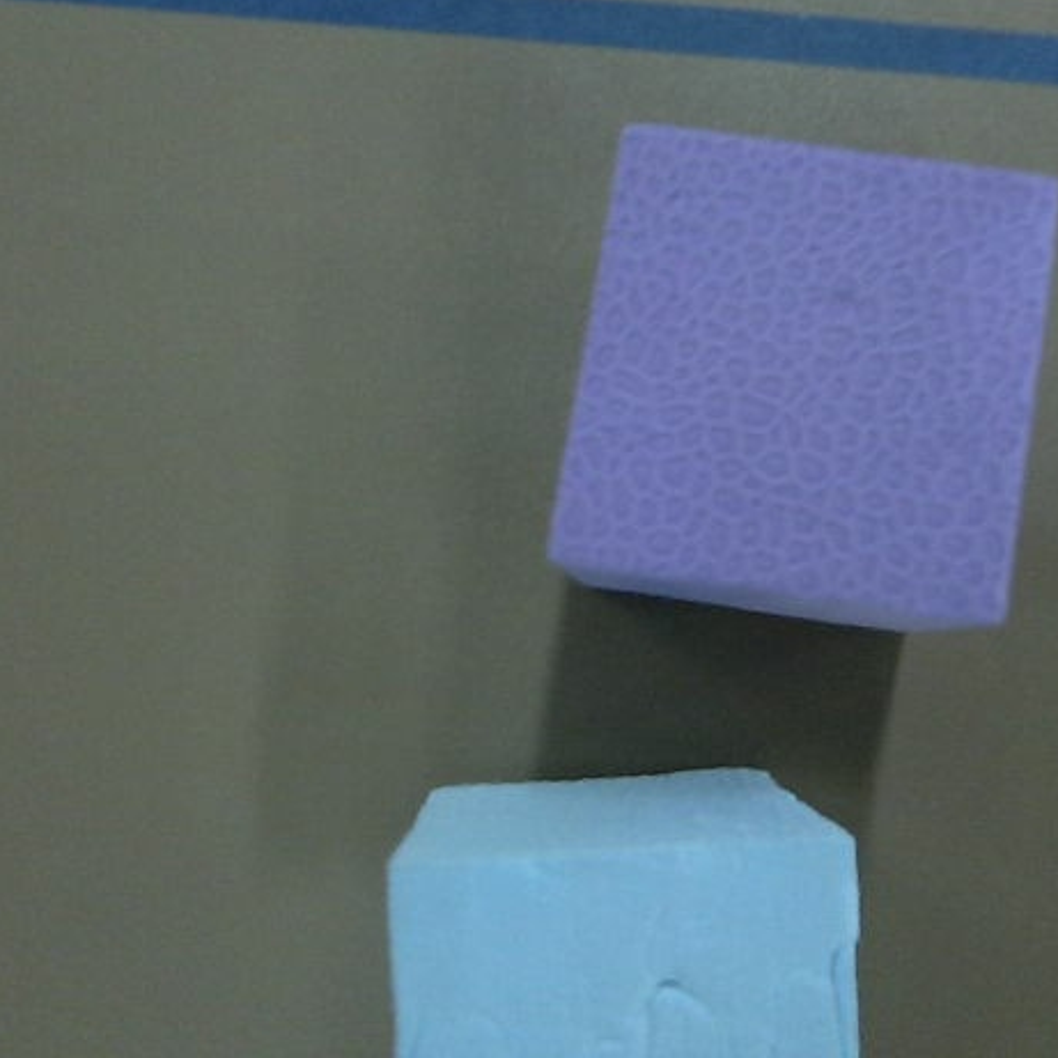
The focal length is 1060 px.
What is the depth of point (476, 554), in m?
0.202
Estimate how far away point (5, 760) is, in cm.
20.1
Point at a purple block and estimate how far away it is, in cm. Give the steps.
Position in the image: (799, 439)
Edges: (587, 352), (1031, 410)
Span in pixels = √((1031 − 587)² + (410 − 352)²) = 448 px
Real span ≈ 5.9 cm
Distance from the camera = focal length × real span ÷ span in pixels = 1060 × 5.9 ÷ 448 = 14.0 cm
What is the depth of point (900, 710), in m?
0.197
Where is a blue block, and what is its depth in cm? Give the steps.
Position in the image: (662, 914)
Edges: (391, 913), (857, 913)
Span in pixels = 857 − 391 = 466 px
Real span ≈ 5.4 cm
Distance from the camera = focal length × real span ÷ span in pixels = 1060 × 5.4 ÷ 466 = 12.3 cm
